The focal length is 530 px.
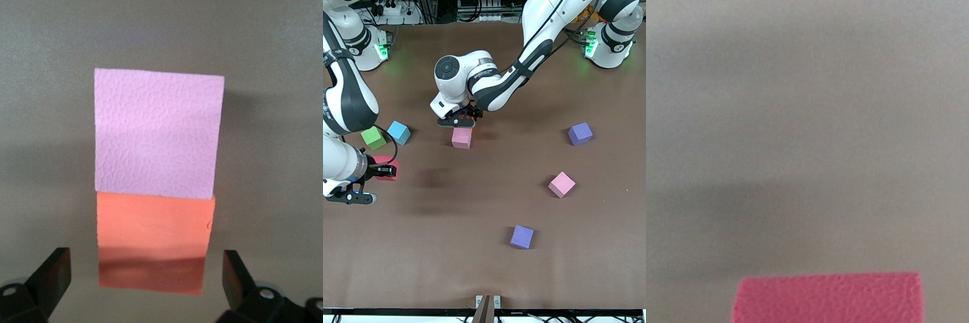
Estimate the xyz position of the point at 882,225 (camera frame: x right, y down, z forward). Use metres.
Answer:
(0.053, 0.045, 0.366)

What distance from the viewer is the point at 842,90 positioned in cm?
34.2

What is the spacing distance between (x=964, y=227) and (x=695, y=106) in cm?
20.0

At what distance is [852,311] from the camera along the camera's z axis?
0.158m

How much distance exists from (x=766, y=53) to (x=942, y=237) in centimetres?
17.3

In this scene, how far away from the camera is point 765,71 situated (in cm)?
34.6

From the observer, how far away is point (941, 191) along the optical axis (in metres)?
0.353

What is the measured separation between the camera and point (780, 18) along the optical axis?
0.335m

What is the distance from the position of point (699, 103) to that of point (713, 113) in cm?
1.1

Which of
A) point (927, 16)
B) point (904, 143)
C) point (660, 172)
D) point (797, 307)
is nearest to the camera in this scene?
point (797, 307)

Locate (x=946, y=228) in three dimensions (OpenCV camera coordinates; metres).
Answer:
(0.097, 0.047, 0.360)

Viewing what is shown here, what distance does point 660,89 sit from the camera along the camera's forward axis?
0.360 m

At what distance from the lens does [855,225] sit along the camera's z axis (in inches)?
14.55

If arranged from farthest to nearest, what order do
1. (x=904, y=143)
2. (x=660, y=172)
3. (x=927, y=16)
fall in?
1. (x=660, y=172)
2. (x=904, y=143)
3. (x=927, y=16)

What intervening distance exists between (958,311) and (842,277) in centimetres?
23.5

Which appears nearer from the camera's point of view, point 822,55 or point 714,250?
point 822,55

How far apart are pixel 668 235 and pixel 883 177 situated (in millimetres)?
162

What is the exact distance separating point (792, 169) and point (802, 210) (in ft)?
0.100

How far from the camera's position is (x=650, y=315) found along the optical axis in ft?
1.367

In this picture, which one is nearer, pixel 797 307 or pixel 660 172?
pixel 797 307

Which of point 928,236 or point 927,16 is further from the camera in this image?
point 928,236

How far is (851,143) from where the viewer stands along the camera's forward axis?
13.86 inches

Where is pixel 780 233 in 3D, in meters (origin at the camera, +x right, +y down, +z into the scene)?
(-0.019, 0.052, 0.379)
